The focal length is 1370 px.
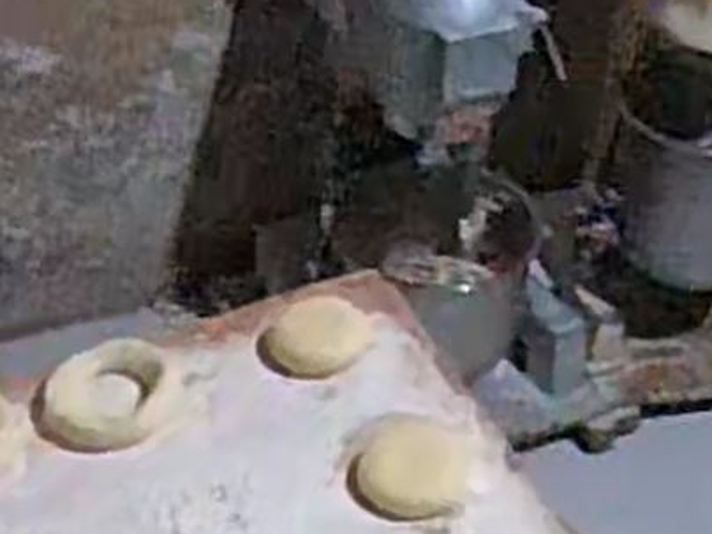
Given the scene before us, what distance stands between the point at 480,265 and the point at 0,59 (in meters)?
0.758

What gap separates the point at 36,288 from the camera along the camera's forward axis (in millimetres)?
2084

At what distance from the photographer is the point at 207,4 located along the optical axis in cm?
201.2

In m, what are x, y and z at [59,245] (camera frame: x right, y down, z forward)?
(-0.454, -0.032, 2.078)

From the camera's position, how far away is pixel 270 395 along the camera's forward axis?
73.0 centimetres

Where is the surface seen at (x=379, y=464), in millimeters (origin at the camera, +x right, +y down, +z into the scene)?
(12, 100, 693)

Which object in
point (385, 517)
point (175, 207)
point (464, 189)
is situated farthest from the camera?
point (175, 207)

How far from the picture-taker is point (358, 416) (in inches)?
28.17

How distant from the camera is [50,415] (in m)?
0.714

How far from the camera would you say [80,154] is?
2056mm

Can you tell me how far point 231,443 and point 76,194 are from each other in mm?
1426

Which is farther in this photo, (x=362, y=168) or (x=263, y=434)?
(x=362, y=168)

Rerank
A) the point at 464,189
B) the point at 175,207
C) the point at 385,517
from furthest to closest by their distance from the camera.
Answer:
the point at 175,207
the point at 464,189
the point at 385,517

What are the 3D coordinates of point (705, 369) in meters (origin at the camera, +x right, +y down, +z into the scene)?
(0.508, 0.149, 2.013)

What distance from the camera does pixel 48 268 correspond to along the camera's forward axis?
208.1 centimetres

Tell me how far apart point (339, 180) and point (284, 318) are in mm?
1206

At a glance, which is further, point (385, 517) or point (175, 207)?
point (175, 207)

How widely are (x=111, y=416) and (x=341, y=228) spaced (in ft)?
4.193

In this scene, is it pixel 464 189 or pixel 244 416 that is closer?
pixel 244 416

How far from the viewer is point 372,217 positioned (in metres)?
1.949

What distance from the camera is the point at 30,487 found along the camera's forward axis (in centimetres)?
68.0

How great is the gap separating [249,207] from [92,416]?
1.362 m

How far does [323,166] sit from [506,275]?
31.2 centimetres
